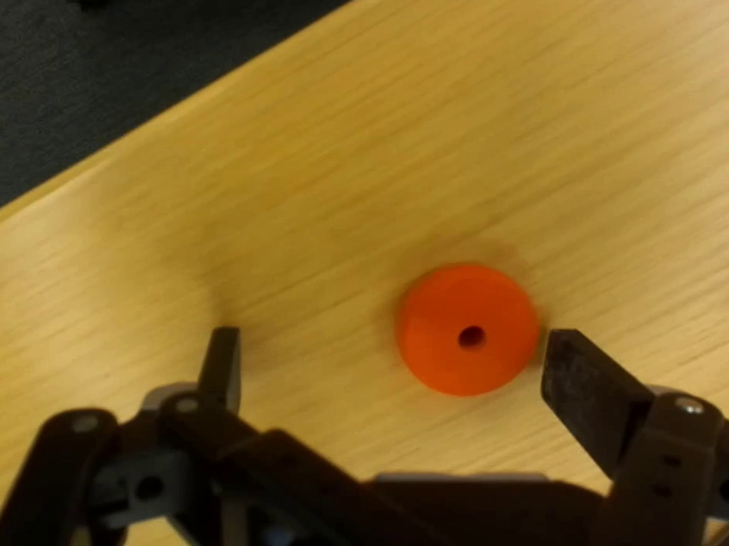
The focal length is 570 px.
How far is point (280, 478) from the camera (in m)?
0.087
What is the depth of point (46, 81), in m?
1.137
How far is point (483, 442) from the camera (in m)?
0.175
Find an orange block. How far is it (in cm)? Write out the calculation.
Location: (447, 312)
Opposite edges: (407, 367), (523, 290)
Size in pixels = sqrt((523 - 407)^2 + (367 - 290)^2) = 139 px
True size: about 3.7 cm
Distance from the camera = focal length * true size / size in pixels = 570 * 3.7 / 139 = 15.2 cm
